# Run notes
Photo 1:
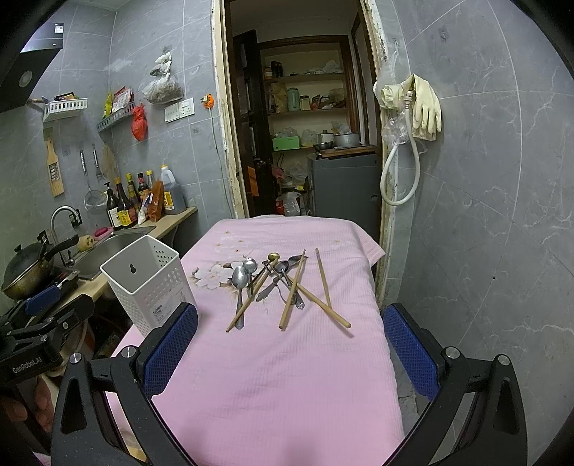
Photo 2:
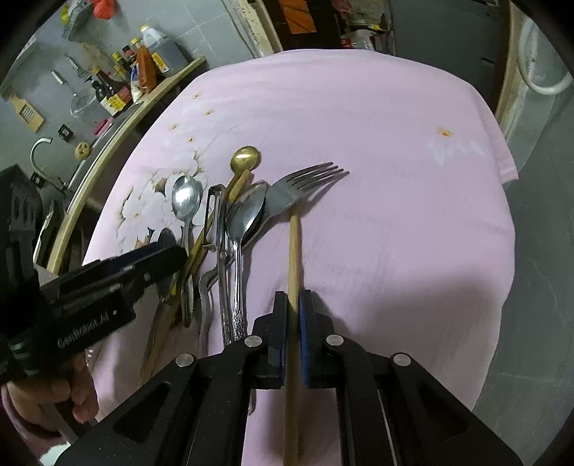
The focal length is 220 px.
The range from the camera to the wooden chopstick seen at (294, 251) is 131 mm.
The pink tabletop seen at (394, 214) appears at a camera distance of 125 mm.
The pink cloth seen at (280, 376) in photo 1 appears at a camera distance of 260 mm.
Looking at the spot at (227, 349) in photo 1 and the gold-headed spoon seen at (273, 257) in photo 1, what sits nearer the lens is the spot at (227, 349) in photo 1.
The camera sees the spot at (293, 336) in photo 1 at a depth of 324 mm.
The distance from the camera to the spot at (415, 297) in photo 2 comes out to 103 mm.
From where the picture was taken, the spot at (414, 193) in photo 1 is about 864 mm away.
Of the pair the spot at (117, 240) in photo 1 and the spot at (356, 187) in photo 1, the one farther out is the spot at (356, 187) in photo 1.
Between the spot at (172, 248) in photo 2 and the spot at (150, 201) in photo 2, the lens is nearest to the spot at (172, 248) in photo 2.
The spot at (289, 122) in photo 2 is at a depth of 186 mm.
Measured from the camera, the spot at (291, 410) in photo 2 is 89 mm away.
